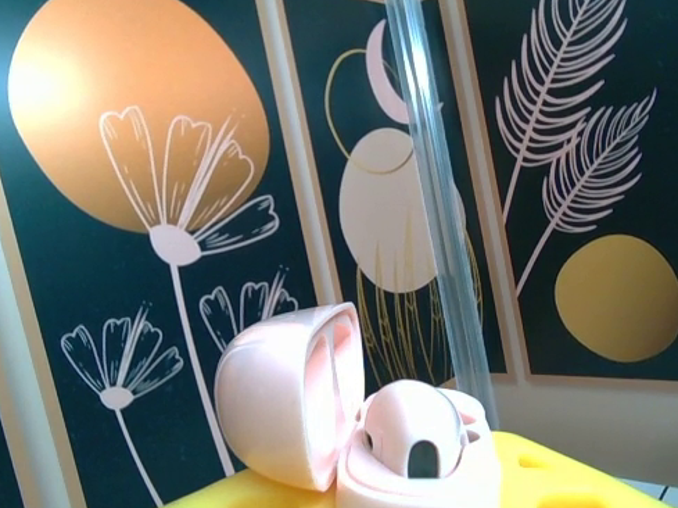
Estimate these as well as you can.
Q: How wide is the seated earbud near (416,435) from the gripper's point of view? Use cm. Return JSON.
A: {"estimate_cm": 1.3}
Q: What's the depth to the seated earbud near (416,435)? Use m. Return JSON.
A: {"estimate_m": 0.068}
